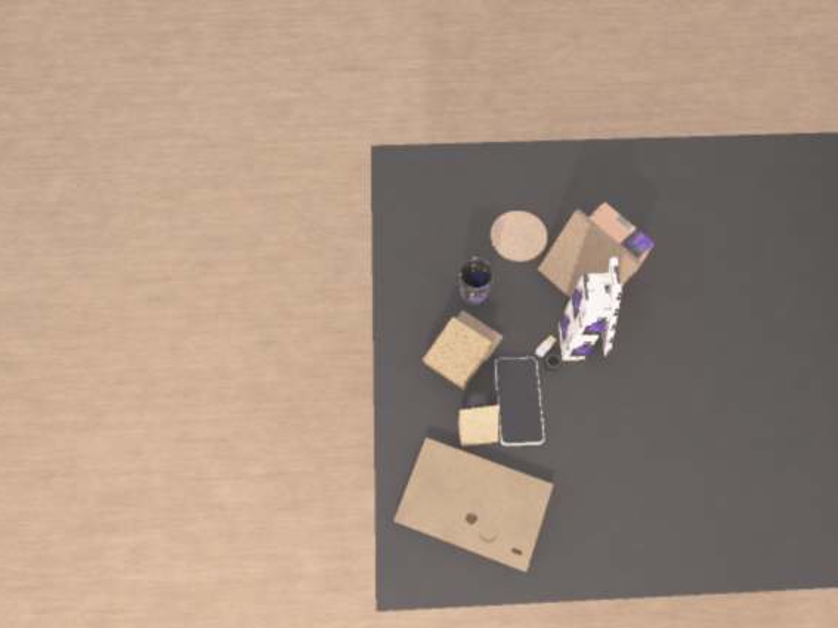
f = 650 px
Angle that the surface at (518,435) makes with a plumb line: 89°
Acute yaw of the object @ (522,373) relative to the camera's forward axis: 1°
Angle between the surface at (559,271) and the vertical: 27°
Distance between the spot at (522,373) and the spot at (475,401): 0.105 m
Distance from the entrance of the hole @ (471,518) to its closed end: 0.011 m
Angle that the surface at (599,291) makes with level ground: 0°
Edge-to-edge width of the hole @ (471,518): 0.018 m
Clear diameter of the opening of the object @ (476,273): 0.052 m
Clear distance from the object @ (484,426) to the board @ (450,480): 0.011 m
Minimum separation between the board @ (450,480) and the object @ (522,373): 0.035 m
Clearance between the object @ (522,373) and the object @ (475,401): 0.014 m
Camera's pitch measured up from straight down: 24°
